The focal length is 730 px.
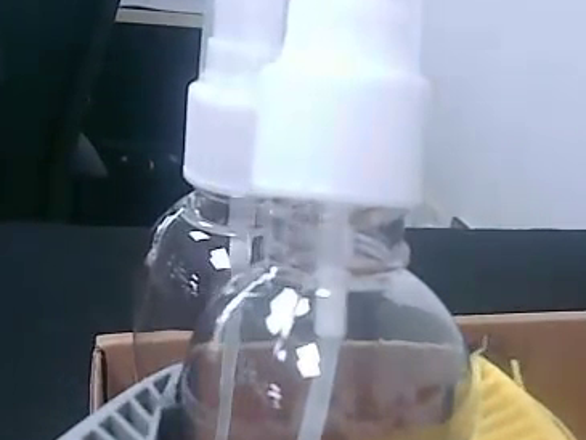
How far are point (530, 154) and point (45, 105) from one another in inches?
32.77

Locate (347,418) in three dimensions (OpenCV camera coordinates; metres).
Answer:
(0.007, 0.026, 0.096)

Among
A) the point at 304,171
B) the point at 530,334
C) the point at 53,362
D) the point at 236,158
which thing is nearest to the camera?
the point at 304,171

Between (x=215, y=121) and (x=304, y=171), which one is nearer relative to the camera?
(x=304, y=171)

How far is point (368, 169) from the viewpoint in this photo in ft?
0.310

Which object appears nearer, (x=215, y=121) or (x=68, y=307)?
(x=215, y=121)

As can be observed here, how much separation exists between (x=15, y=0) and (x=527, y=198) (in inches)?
35.09

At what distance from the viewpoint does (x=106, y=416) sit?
0.340ft

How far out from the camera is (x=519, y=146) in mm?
1245

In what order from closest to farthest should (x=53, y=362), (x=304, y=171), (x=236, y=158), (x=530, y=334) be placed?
(x=304, y=171)
(x=236, y=158)
(x=530, y=334)
(x=53, y=362)

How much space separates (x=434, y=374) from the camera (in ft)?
0.333

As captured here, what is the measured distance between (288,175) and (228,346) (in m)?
0.025

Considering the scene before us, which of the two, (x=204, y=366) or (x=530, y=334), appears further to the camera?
(x=530, y=334)

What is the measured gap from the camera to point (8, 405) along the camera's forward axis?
0.240 meters

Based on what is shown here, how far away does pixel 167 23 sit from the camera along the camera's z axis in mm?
1639

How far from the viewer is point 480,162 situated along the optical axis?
4.480 feet

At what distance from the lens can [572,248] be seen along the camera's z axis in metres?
0.419

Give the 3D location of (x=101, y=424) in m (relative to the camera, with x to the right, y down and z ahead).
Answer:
(-0.027, 0.029, 0.102)

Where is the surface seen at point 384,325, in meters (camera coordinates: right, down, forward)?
(0.012, 0.014, 0.099)

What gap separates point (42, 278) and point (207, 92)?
0.745ft

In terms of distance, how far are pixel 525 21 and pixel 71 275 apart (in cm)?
106.4

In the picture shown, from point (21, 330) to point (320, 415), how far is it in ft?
0.714

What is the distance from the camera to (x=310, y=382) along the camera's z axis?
0.314 feet
